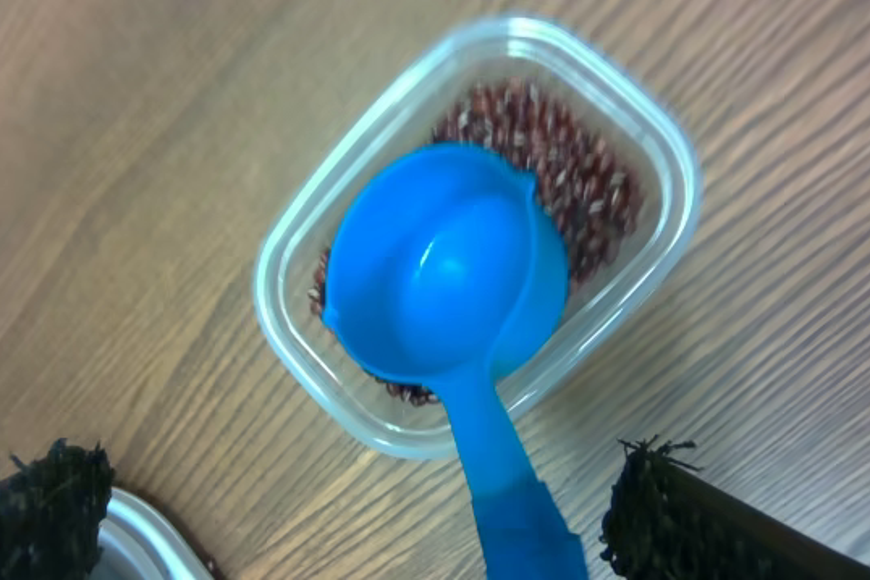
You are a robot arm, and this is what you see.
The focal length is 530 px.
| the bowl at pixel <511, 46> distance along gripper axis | 13 cm |
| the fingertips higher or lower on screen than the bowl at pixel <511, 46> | lower |
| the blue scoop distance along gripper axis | 11 cm |
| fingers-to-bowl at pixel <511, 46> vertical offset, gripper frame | 7 cm up |
